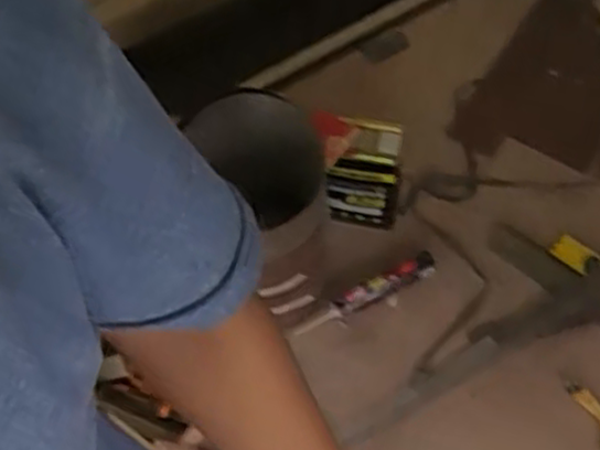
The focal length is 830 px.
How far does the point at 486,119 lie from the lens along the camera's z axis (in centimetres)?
177.7

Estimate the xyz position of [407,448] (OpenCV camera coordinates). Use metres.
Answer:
(0.192, 0.397, 1.453)

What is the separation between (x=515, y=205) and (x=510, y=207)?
15 mm

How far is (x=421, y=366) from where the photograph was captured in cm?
152.7

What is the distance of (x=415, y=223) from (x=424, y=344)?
250 millimetres

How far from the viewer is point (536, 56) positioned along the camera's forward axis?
1.828 m

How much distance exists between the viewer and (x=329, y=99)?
6.236ft

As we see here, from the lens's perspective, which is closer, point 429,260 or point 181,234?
point 181,234

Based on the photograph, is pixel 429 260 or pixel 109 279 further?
pixel 429 260

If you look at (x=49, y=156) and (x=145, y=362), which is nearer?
(x=49, y=156)

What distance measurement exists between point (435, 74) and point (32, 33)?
1.635 meters

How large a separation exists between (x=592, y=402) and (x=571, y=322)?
6.22 inches

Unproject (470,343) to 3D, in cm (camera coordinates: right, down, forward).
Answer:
(32.3, 22.4, 154.8)

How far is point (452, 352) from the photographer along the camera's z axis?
153.8cm

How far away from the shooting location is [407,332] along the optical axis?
1.564 m

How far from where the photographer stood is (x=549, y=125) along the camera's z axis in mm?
1779

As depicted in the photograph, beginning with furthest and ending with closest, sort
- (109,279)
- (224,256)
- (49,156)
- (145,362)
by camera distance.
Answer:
(145,362), (224,256), (109,279), (49,156)

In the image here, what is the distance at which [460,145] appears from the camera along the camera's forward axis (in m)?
1.773

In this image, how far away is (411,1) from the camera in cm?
183.7

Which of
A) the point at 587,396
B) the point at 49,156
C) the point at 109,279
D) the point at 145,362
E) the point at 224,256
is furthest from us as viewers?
the point at 587,396

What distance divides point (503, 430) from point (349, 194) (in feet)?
1.694

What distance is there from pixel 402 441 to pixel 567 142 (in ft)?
2.447

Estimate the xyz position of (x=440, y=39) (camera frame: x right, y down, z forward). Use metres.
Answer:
(0.307, -0.404, 1.802)
